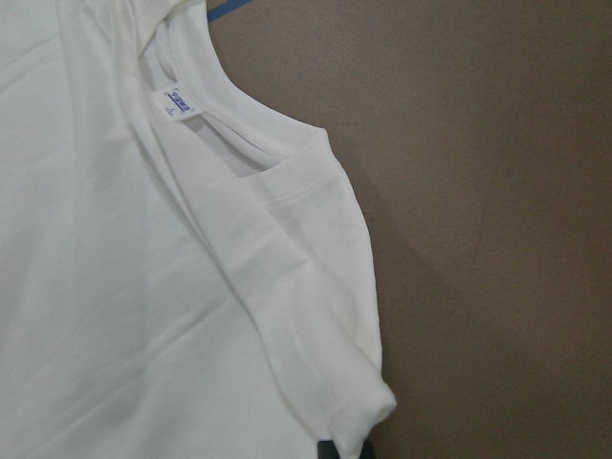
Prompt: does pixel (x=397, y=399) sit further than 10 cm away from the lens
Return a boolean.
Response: True

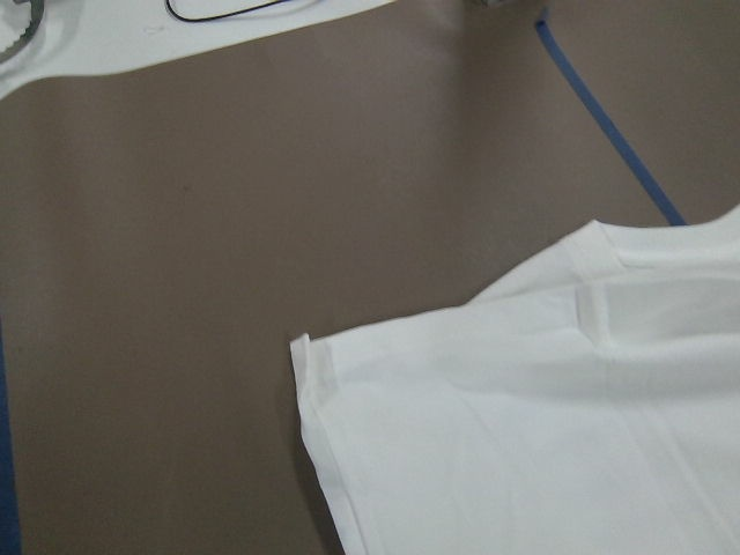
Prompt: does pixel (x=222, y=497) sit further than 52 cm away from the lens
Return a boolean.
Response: False

